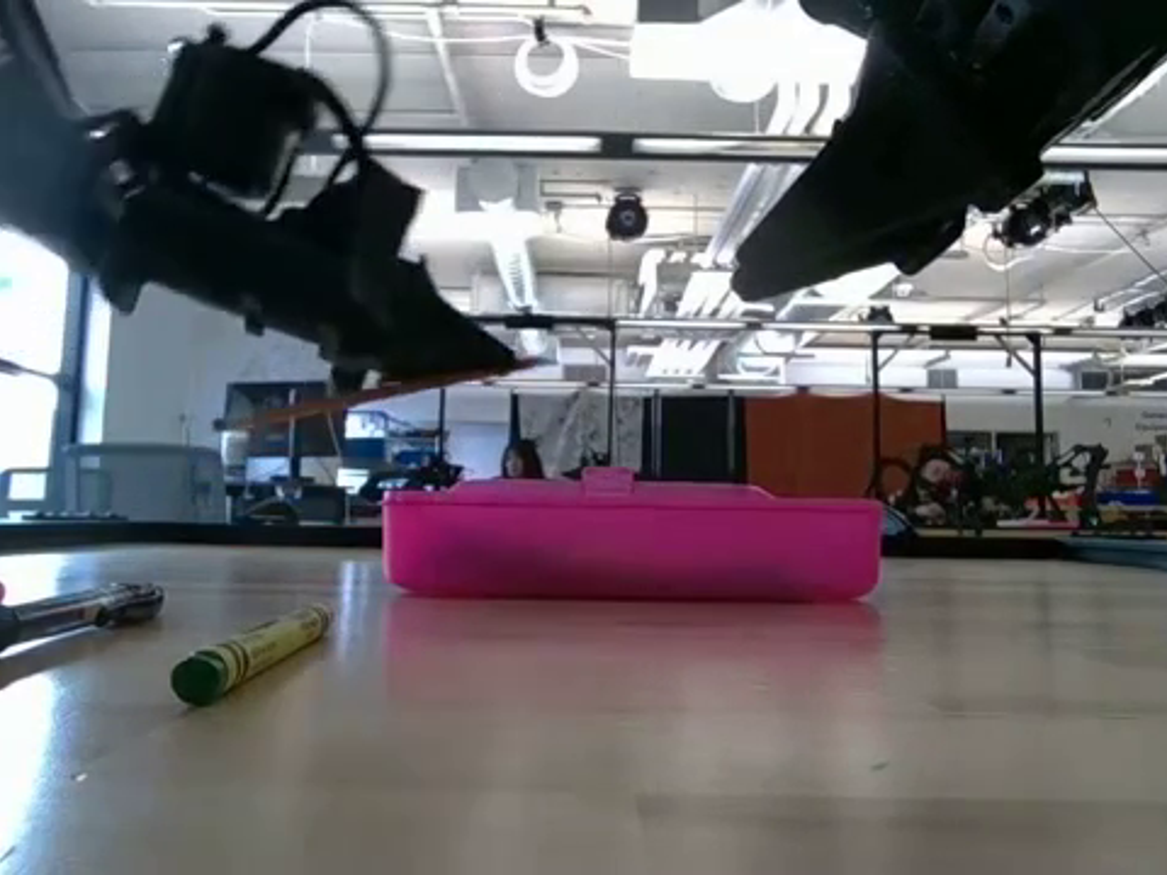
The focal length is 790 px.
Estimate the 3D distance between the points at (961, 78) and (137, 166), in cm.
38.5
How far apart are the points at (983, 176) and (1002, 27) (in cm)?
4.0
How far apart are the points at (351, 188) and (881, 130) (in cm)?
29.5
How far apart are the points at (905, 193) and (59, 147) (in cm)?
38.5
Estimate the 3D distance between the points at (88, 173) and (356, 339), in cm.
14.9
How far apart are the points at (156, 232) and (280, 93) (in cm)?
10.1
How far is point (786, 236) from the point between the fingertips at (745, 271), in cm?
2.3
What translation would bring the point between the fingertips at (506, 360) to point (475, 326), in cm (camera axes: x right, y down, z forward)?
-1.7, -1.8, -1.6
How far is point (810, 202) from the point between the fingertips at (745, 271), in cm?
3.3
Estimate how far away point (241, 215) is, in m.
0.416
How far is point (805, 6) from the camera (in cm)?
30.0
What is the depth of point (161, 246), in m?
0.401
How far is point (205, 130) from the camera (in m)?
0.408
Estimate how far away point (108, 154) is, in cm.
38.9
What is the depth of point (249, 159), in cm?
41.9
